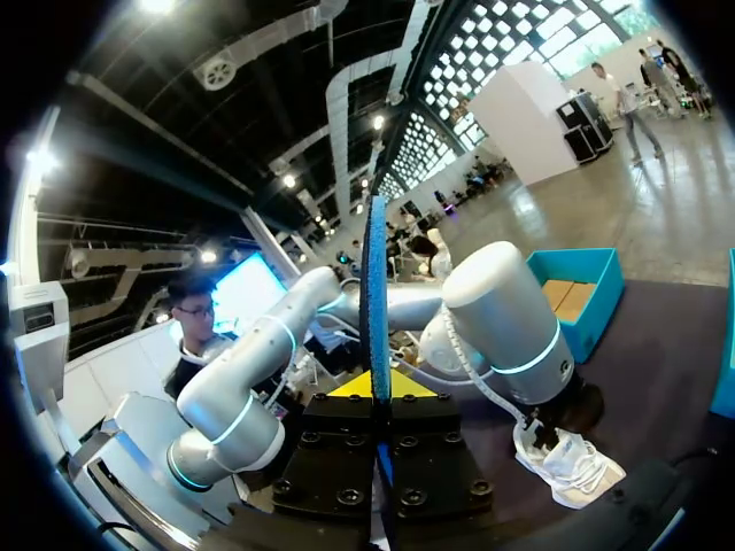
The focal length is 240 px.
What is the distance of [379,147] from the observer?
6.808 meters

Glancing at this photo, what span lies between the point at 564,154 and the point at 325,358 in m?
6.285

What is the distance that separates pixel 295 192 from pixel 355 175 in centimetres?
193.7

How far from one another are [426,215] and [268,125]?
199.06 inches

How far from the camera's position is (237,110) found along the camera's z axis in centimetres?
305.8

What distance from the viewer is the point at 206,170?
378.0cm

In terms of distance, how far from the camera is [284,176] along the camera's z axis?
18.859ft

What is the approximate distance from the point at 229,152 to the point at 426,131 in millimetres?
5596

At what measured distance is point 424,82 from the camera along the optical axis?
203.30 inches

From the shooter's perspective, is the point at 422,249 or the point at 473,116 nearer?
the point at 422,249

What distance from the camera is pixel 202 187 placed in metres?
3.839

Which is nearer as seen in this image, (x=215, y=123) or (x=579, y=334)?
(x=579, y=334)

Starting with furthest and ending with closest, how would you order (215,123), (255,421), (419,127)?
(419,127), (215,123), (255,421)

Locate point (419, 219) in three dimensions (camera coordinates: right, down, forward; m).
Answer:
(1.064, -1.857, 6.974)

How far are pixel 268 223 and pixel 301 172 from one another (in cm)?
180.6

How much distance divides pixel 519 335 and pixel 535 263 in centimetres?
74.8

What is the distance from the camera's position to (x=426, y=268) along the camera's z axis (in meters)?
2.292

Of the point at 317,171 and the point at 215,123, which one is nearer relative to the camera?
the point at 215,123

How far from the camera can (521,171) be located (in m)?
4.888

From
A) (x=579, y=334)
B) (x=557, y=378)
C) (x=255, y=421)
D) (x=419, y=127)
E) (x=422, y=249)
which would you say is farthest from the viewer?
(x=419, y=127)

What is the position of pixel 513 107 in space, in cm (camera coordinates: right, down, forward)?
(290.1, -390.9, 375.4)

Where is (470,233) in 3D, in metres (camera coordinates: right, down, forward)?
(1.990, -1.123, 5.255)

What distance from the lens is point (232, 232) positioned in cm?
583.2
